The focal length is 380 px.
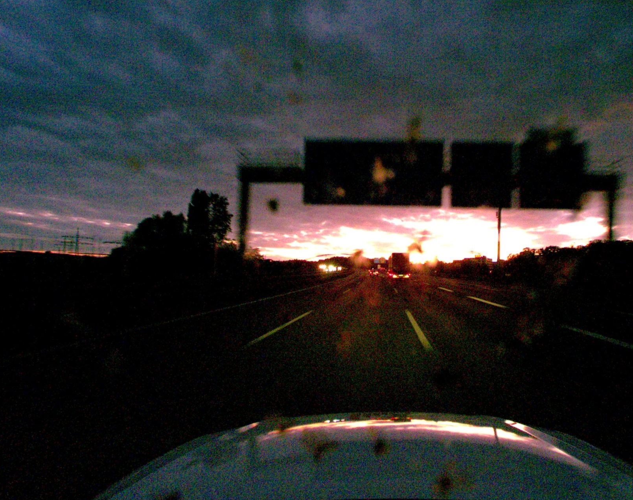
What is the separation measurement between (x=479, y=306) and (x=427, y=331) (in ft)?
22.1

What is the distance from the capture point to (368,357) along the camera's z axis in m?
6.52

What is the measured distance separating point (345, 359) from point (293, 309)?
914cm

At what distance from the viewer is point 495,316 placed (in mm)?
11338

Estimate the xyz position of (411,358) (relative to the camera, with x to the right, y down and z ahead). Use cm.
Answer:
(161, 184, 633)

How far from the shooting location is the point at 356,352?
6.96 meters

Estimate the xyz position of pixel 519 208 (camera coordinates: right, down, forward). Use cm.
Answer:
(1379, -282, 2448)

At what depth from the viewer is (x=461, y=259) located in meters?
73.7

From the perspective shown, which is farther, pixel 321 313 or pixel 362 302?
pixel 362 302

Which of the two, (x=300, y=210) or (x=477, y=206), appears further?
(x=300, y=210)

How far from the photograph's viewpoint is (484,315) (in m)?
11.6

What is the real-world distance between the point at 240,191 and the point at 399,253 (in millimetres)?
31684

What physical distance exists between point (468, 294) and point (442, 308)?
8395 millimetres

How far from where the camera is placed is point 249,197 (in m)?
27.3

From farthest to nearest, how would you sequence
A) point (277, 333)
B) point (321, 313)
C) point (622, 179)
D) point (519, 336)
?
1. point (622, 179)
2. point (321, 313)
3. point (277, 333)
4. point (519, 336)

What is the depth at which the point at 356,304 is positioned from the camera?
17615mm

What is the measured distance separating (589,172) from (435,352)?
2206 centimetres

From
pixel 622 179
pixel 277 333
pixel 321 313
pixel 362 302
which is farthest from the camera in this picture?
pixel 622 179

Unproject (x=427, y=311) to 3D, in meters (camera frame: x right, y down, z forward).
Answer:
(3.99, 2.19, 13.27)

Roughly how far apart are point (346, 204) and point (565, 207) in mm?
13732

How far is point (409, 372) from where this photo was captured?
551 cm

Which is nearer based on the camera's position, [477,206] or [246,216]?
[477,206]

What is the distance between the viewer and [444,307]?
14774mm
